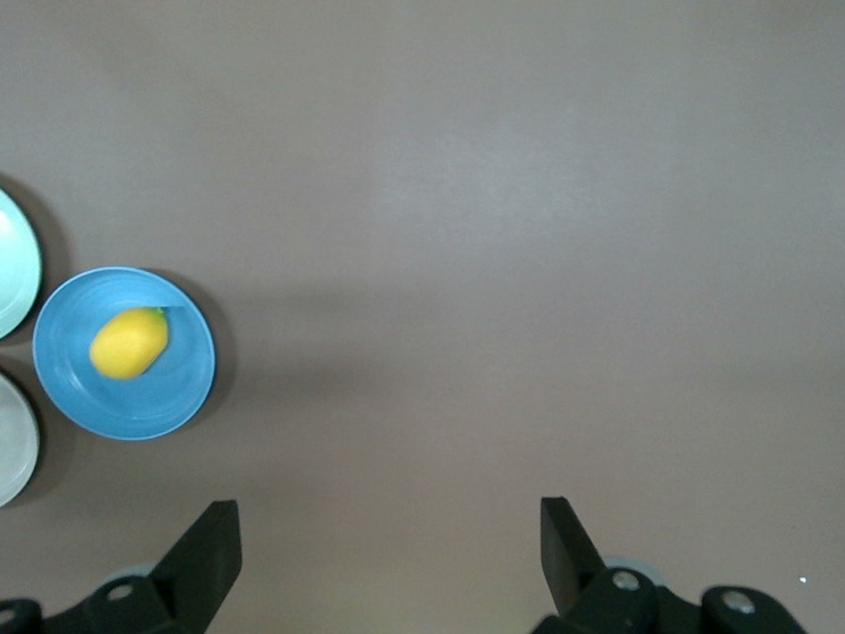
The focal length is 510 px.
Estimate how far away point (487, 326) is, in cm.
60.0
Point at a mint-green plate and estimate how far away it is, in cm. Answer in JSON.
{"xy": [19, 245], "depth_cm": 55.6}
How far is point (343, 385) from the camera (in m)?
0.607
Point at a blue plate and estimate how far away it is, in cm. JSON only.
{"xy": [141, 408], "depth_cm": 59.3}
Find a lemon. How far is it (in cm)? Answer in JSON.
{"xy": [130, 342], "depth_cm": 52.9}
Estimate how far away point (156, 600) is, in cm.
10.1
